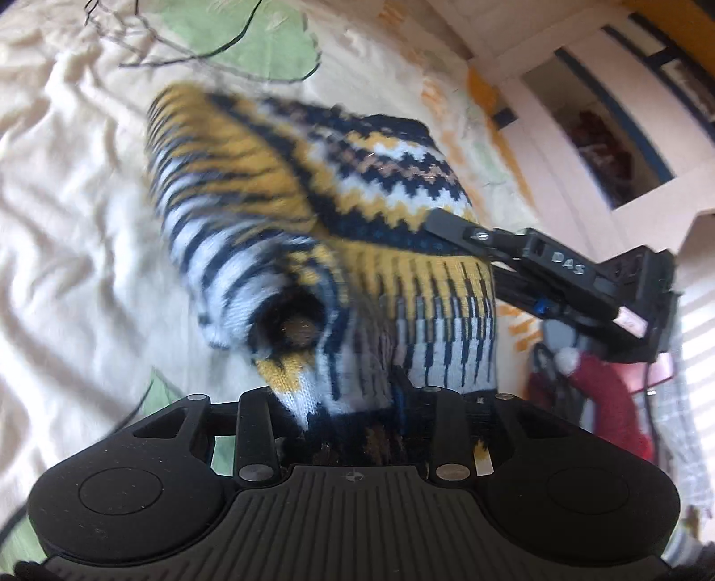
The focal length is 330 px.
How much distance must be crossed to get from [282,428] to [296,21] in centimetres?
45.6

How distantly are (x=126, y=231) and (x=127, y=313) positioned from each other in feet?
0.116

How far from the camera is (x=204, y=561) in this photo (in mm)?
36

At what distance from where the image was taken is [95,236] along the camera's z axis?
10.0cm

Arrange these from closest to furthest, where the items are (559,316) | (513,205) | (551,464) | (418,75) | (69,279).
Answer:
(551,464) → (69,279) → (559,316) → (418,75) → (513,205)

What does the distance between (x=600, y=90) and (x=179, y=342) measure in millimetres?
1400

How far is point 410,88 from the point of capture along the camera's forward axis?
1.700ft

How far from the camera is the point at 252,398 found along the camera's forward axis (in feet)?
0.306

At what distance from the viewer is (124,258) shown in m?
0.106

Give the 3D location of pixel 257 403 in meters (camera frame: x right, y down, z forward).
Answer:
(-0.028, 0.029, 0.090)

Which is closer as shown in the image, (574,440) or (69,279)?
(574,440)

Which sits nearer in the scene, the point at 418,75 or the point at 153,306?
the point at 153,306

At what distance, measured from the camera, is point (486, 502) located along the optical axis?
0.051 meters

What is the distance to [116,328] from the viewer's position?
96 mm

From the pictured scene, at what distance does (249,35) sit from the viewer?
24.7 centimetres

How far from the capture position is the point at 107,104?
11.8 centimetres

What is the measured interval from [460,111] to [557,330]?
67.1 cm

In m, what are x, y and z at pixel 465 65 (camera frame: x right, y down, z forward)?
(0.404, -0.855, 0.937)

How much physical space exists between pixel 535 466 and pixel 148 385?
0.384ft

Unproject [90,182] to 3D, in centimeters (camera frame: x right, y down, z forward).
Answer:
(-11.4, -5.1, 10.3)

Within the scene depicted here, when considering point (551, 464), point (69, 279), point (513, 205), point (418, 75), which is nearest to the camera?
point (551, 464)

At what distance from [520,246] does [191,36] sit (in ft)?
0.963
